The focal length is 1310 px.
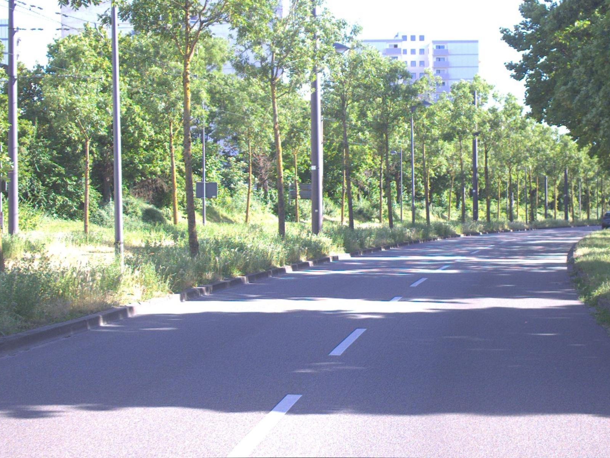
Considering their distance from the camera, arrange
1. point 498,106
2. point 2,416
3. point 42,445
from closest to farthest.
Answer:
1. point 42,445
2. point 2,416
3. point 498,106

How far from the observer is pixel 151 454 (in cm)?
826

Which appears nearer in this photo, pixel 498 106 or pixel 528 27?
pixel 528 27

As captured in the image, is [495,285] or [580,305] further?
[495,285]

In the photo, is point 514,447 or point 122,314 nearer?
point 514,447

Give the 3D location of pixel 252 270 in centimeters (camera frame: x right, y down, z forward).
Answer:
(-104, 81, 2590)

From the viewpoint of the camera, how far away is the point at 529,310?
786 inches

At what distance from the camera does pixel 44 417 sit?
9.58 meters

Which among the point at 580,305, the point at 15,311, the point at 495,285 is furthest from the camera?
the point at 495,285

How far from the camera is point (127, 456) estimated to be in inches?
320

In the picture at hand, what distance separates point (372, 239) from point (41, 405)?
32863 millimetres

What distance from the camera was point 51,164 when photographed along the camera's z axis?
79602 millimetres

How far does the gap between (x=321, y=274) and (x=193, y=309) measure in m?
9.74

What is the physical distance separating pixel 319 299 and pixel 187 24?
863 centimetres

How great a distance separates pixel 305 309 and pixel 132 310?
121 inches

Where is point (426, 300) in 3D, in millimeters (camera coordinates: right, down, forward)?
(2016, 1174, 21612)

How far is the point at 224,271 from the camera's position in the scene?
955 inches

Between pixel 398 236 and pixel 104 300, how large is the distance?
32.4 meters

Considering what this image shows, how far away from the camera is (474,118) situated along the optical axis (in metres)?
74.1

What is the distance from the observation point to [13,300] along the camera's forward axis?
14.7 metres

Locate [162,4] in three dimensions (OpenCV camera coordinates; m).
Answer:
(-2.92, -4.56, 26.75)

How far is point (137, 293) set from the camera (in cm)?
1886

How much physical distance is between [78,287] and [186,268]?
176 inches
